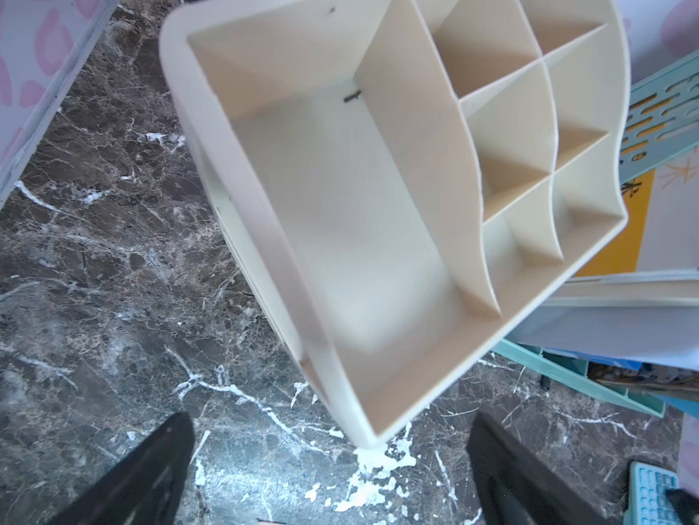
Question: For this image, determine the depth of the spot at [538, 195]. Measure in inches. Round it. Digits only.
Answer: 6

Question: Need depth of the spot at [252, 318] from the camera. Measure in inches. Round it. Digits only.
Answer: 14

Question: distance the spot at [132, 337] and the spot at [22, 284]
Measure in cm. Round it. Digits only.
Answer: 11

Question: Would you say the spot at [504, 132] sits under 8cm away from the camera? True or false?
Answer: False.

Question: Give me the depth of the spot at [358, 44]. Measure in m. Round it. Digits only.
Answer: 0.13

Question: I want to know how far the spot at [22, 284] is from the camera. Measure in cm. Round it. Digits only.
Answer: 27

